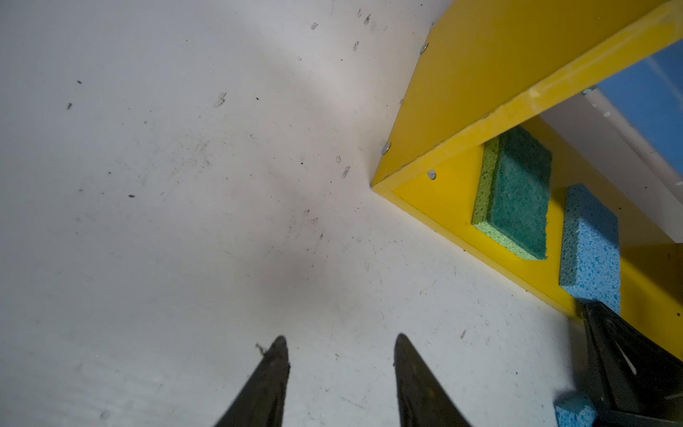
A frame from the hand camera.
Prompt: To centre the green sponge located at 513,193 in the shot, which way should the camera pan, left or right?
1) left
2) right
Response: 2)

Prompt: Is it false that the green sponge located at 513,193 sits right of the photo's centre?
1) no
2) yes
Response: 1)

